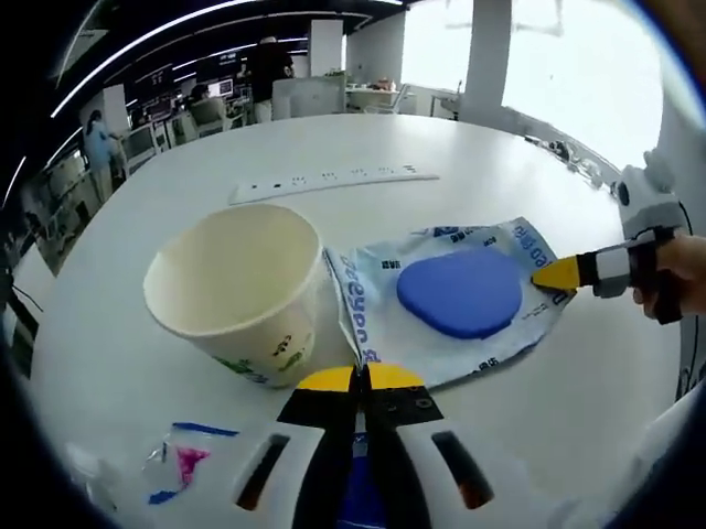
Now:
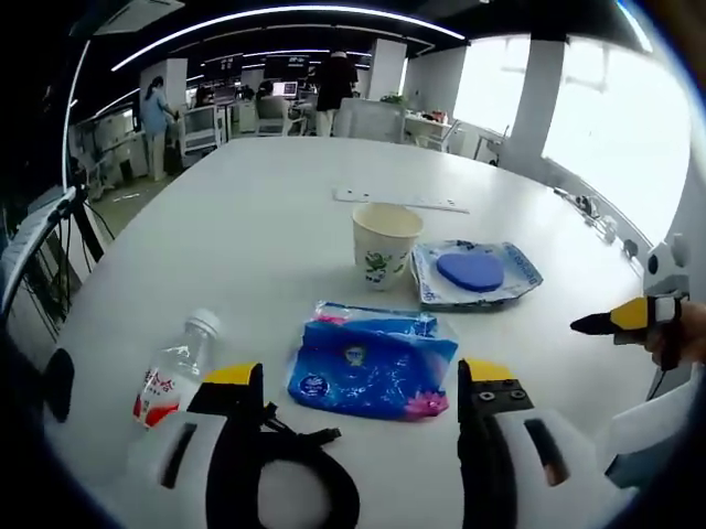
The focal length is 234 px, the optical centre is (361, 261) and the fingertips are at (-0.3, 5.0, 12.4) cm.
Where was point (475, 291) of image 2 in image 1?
[474, 338]
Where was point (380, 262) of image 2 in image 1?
[239, 367]
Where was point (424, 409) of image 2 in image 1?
out of view
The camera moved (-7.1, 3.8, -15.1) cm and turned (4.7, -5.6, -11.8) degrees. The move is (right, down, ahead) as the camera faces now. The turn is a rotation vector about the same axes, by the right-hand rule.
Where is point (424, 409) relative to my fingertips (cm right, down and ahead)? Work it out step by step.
Same point in image 1: out of view, so can't triangulate
Depth by eye ≈ 15.2 cm
Right of the camera ≈ 5.0 cm
Down from the camera ≈ 11.6 cm
Offset = (right, down, depth) − fingertips = (5.0, 11.6, 15.2) − (-0.3, 5.0, 12.4) = (5.3, 6.6, 2.8) cm
Between the fingers? no
